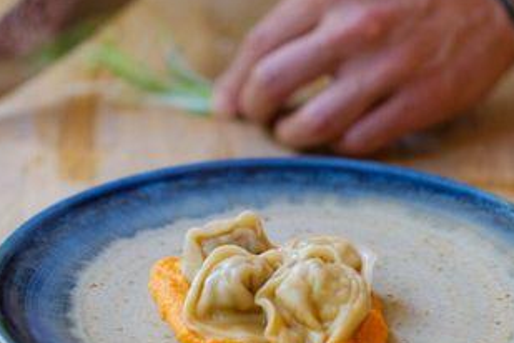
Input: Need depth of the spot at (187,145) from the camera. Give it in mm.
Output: 1059 millimetres
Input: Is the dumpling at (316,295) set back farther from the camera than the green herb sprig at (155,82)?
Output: no
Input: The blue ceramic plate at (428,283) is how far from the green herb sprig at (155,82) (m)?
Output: 0.287 metres
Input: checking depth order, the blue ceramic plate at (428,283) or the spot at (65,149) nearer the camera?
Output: the blue ceramic plate at (428,283)
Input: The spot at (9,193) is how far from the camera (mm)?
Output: 994 millimetres
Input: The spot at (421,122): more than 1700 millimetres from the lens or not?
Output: no
